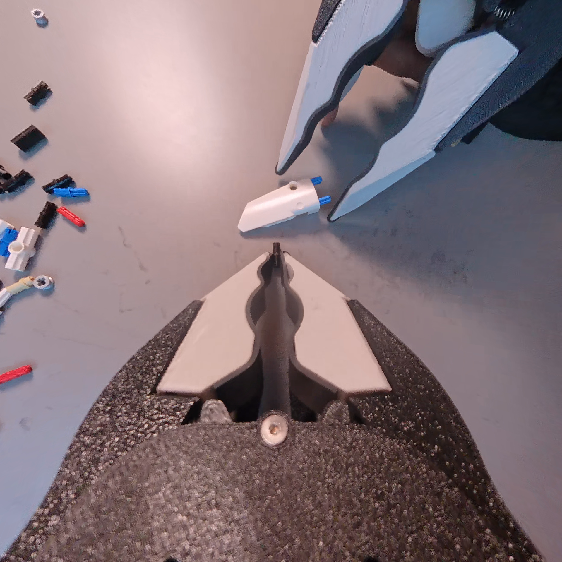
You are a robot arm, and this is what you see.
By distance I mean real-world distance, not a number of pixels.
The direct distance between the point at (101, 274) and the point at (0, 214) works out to 6.7 cm.
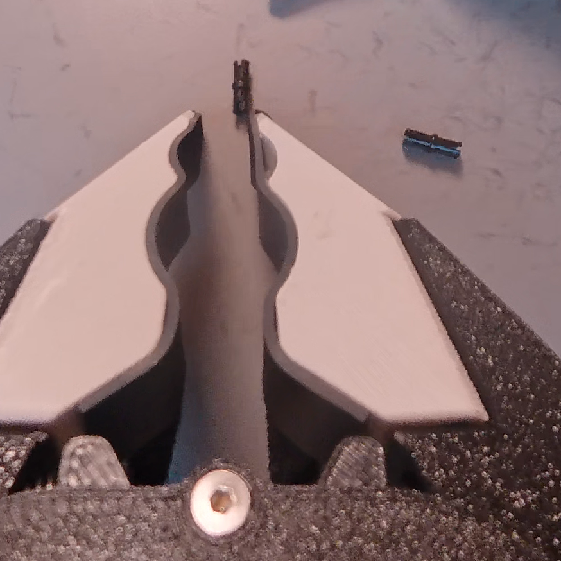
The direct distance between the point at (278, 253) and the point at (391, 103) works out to 7.0 cm.
